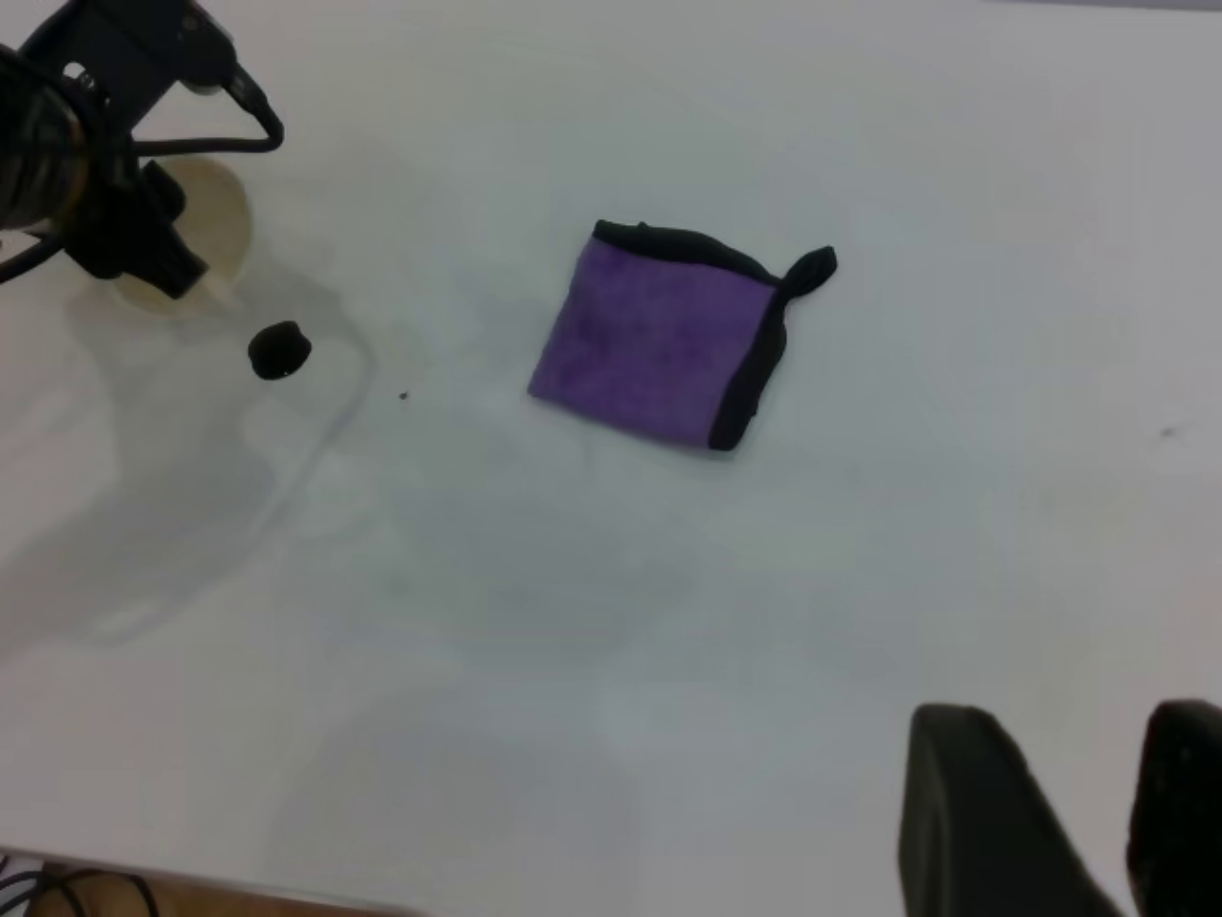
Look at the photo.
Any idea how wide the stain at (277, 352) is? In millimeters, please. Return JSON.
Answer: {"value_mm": 29}
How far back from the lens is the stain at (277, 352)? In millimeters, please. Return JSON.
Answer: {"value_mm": 609}
